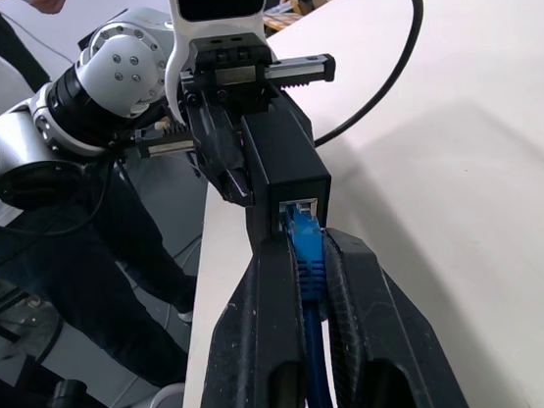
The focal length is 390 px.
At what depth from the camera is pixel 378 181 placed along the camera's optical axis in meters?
0.269

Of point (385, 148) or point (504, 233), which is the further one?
point (385, 148)

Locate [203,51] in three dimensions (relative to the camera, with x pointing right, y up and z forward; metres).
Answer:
(-0.030, 0.066, 0.166)

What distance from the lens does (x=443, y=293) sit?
192mm

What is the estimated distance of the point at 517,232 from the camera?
0.196 meters

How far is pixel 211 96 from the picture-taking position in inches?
6.51

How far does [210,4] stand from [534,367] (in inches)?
7.81

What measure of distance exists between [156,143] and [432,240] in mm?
159

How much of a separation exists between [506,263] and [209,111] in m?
0.157

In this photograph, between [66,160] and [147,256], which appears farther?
[147,256]

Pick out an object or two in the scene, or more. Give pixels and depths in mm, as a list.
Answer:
- blue plug [301, 229]: 91 mm

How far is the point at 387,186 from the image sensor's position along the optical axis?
261mm

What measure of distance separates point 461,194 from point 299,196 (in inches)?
6.05

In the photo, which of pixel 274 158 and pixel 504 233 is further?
pixel 504 233

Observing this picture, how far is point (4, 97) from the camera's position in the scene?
668 mm

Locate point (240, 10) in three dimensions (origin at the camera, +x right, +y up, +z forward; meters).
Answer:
(-0.013, 0.083, 0.165)

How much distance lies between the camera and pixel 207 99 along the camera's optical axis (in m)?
0.163

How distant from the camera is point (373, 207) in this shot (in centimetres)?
25.4
